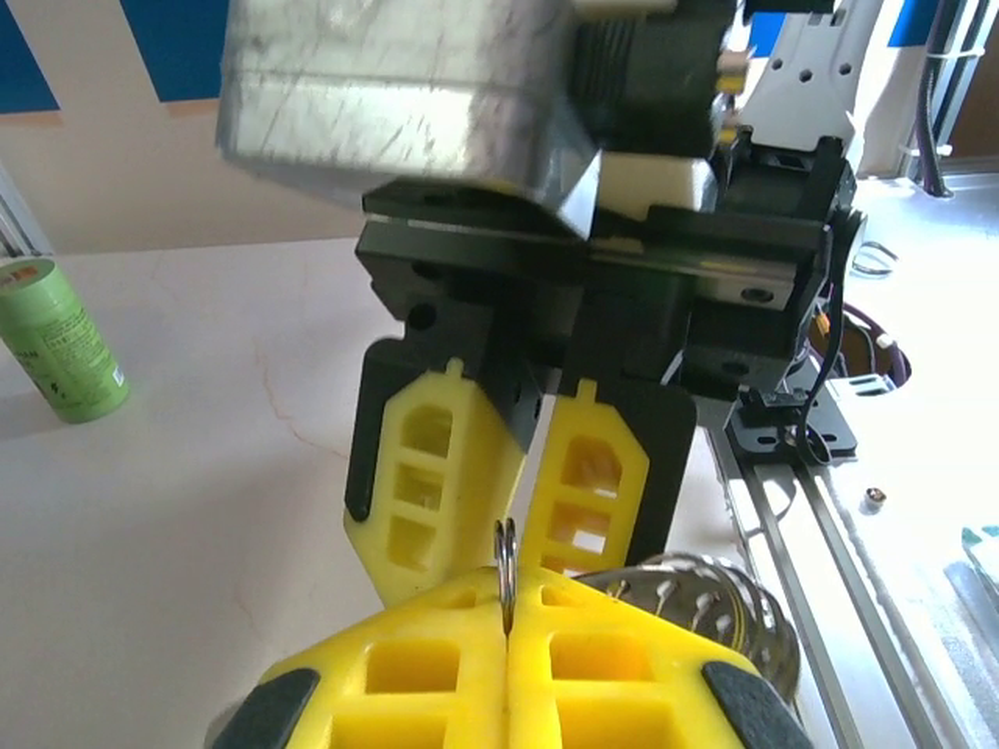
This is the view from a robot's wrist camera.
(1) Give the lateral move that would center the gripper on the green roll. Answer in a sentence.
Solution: The TCP must translate sideways to align with the green roll, by 11.6 in to the left.
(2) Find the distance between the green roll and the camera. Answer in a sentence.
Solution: The distance from the camera to the green roll comes out to 15.5 in.
